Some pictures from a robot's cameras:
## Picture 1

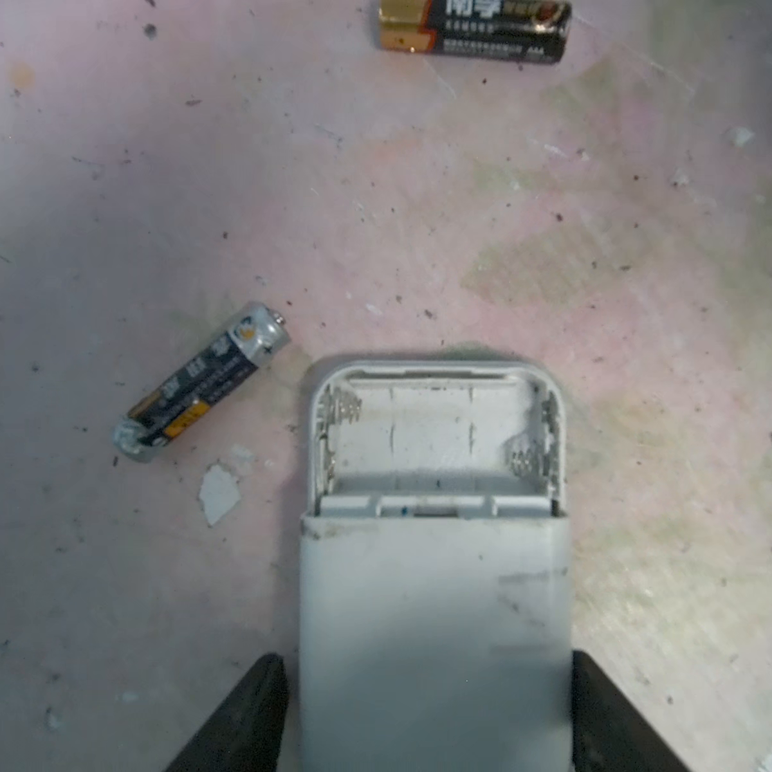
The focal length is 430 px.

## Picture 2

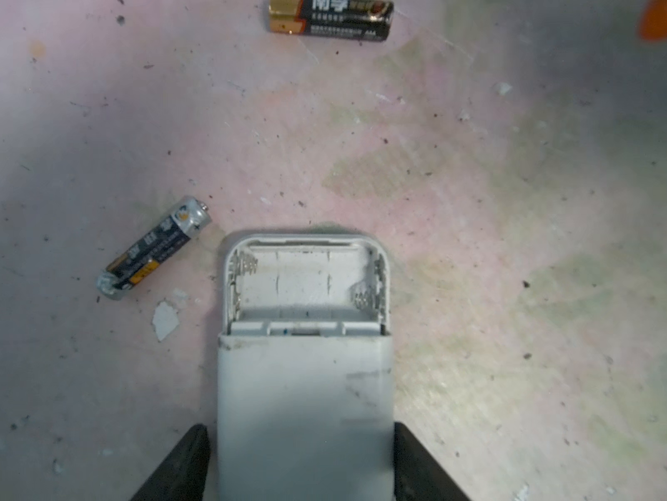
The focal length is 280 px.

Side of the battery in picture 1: left.
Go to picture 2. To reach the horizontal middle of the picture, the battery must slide right.
